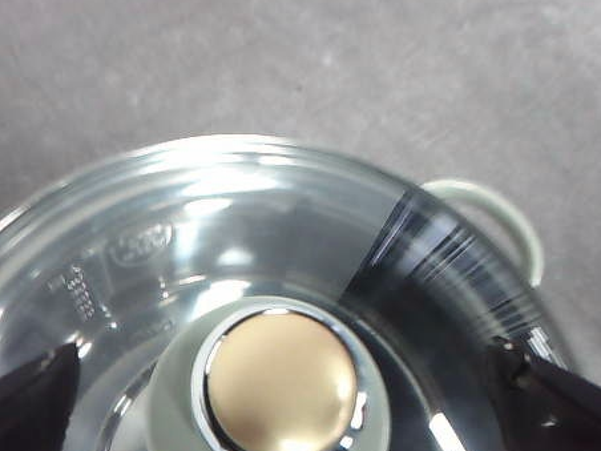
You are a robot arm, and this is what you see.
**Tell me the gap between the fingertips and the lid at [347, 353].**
3.7cm away.

